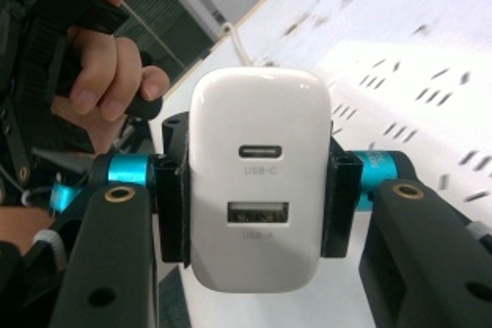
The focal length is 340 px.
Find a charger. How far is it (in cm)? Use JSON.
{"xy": [260, 113], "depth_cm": 8.1}
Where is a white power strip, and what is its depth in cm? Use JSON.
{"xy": [448, 105], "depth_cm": 16.5}
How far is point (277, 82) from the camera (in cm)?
8.0
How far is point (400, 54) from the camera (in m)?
0.209
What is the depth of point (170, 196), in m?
0.084
